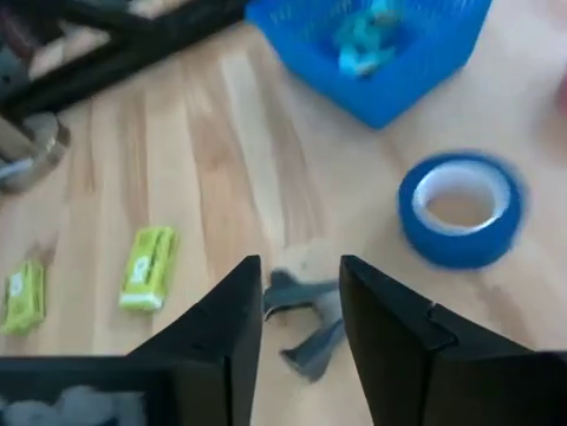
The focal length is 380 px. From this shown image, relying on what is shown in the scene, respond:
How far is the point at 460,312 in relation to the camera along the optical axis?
0.193m

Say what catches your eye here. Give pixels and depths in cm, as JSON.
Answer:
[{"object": "remover", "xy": [315, 352], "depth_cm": 19.5}]

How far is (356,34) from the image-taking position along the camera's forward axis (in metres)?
0.304

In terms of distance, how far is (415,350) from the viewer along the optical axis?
64mm

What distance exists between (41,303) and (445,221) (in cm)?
28.9

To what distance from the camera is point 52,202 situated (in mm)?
349

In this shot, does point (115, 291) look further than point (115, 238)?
No

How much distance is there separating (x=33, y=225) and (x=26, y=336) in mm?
111

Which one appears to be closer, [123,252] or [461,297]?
[461,297]

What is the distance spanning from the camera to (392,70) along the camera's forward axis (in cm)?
23.0

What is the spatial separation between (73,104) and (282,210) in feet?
1.046

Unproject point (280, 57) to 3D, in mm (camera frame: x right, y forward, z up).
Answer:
(-3, 321, 130)

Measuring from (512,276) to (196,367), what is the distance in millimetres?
195

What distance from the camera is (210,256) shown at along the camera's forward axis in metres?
0.260

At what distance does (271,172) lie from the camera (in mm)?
282

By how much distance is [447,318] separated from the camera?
0.070 metres

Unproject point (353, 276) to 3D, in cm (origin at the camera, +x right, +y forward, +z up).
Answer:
(1.6, 9.2, -1.5)

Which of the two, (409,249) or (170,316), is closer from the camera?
(409,249)
